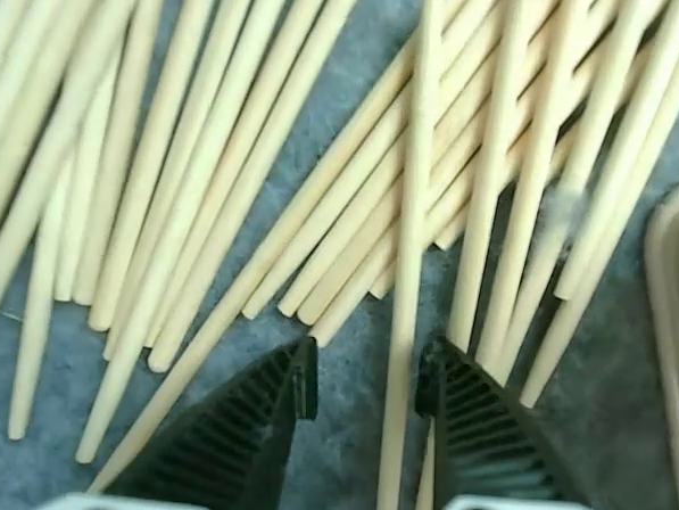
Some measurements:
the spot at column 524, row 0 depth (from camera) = 11.8 cm
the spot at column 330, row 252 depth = 12.9 cm
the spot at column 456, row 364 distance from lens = 11.1 cm
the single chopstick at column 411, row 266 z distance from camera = 12.9 cm
